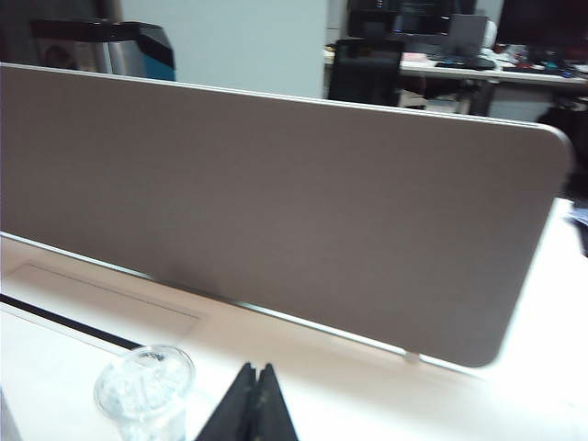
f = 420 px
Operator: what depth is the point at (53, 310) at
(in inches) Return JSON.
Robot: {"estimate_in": 26.2}
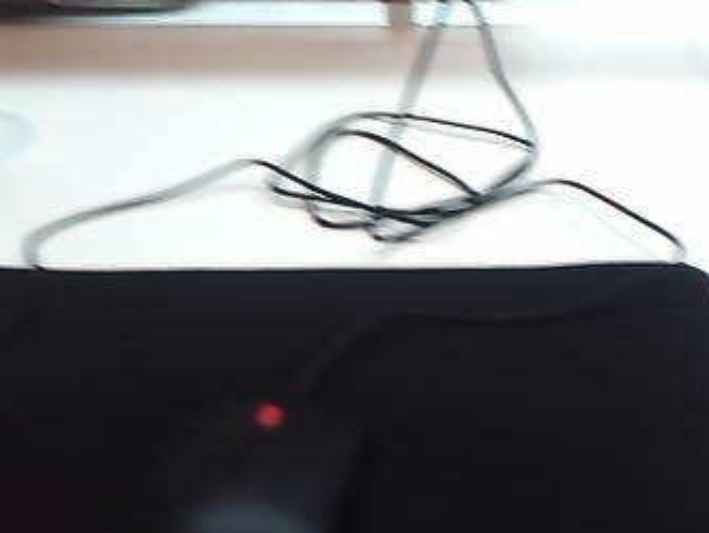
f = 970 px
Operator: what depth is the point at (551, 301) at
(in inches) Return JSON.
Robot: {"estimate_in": 15.5}
